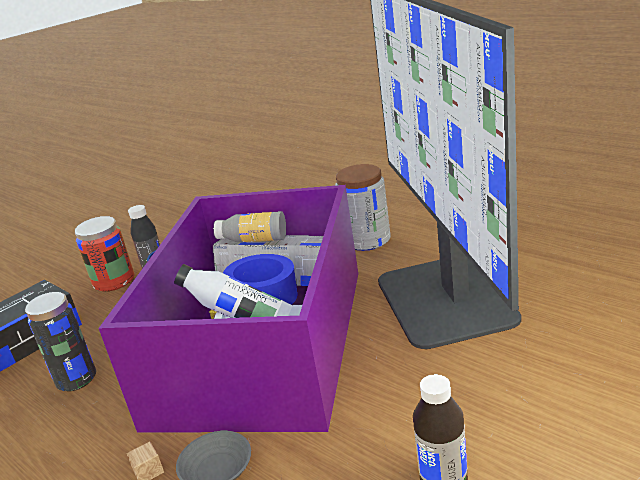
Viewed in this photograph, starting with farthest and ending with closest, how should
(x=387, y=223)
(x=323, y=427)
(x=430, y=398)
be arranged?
(x=387, y=223), (x=323, y=427), (x=430, y=398)

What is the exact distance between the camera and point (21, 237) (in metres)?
1.537

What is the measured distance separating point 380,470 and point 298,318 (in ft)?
0.654

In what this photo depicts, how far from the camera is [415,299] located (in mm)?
1049

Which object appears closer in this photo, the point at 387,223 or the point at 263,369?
the point at 263,369

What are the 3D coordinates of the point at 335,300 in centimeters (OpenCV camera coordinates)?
(2.2, 8.5, 93.8)

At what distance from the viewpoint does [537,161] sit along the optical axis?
4.835ft

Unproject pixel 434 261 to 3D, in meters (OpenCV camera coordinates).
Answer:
(0.196, 0.037, 1.142)

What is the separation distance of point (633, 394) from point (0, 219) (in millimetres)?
1470

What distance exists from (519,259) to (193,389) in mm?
594

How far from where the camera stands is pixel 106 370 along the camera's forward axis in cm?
102.4

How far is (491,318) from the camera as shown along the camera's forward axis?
975 mm

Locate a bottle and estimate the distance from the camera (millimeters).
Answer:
(439, 432), 673 millimeters

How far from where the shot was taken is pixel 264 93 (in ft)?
7.732

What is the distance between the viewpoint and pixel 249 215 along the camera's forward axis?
3.514ft

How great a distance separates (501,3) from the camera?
10.404ft

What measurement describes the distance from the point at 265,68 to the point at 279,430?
6.857 feet

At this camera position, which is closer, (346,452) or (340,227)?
(346,452)
